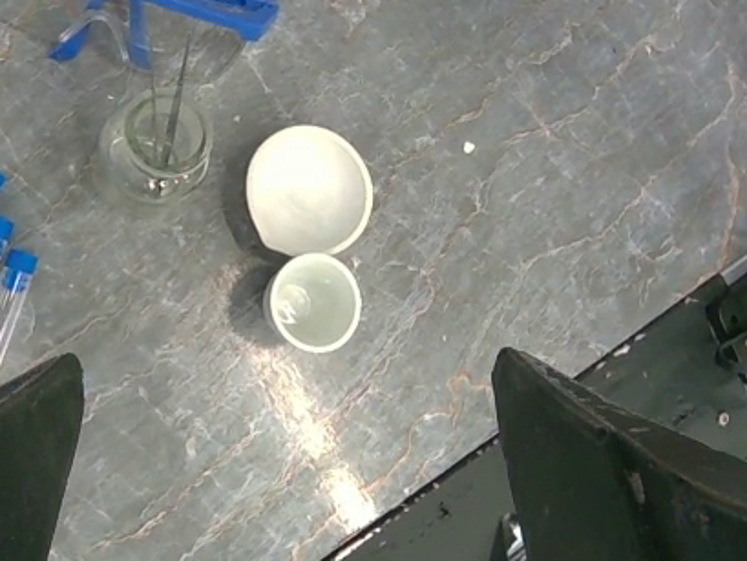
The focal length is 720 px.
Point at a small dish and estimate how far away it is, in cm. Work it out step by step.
Position in the image: (316, 302)
Opposite edges: (281, 268), (349, 337)
Apparent size = √((349 - 281)² + (337 - 268)²) = 97 px
Physical size ≈ 4.6 cm
Distance from the camera = focal length × physical size / apparent size = 720 × 4.6 / 97 = 34.1 cm
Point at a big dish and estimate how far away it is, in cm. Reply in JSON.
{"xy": [309, 187], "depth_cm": 35.6}
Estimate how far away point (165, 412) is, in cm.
34.2
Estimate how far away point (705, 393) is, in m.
0.45
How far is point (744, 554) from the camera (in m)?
0.07
